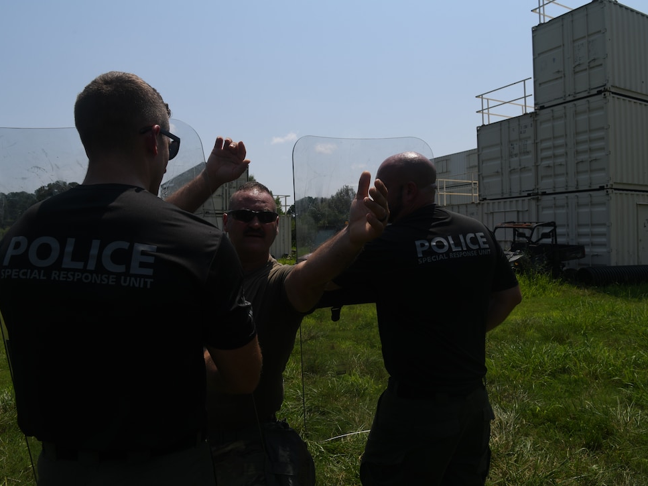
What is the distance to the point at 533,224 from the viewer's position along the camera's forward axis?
41.3ft

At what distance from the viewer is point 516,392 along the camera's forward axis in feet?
15.4

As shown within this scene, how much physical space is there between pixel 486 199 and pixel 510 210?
0.90 meters

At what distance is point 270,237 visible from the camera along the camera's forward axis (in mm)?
2291

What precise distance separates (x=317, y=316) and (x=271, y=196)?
5109 millimetres

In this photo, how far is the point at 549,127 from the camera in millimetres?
12790

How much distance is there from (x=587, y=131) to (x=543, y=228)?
2.57m

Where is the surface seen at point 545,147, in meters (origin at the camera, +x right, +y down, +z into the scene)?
(5.55, -2.38, 12.94)

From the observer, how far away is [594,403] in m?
4.34

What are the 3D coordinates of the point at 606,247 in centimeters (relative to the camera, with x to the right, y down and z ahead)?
(632, 11, 1155)

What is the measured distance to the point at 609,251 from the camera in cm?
1148

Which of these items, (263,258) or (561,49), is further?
(561,49)

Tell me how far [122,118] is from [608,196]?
40.4 ft

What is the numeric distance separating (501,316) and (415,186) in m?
0.78

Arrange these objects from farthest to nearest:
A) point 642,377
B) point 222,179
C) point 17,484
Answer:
point 642,377
point 17,484
point 222,179

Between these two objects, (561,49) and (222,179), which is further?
(561,49)

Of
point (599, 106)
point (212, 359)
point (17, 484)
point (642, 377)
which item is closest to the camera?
point (212, 359)

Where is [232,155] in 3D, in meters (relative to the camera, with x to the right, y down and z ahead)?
(-0.38, -0.37, 2.21)

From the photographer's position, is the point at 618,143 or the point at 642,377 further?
the point at 618,143

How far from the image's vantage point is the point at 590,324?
708 cm

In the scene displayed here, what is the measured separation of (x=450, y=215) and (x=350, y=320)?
4.50 metres

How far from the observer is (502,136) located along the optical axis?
14.0 meters

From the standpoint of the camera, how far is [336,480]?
3.41 metres
